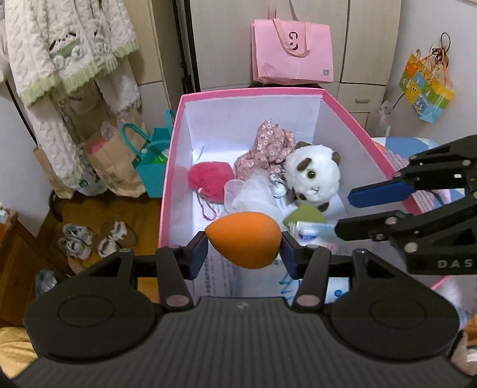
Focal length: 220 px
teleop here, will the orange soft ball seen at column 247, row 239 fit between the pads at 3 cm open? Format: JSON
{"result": false}
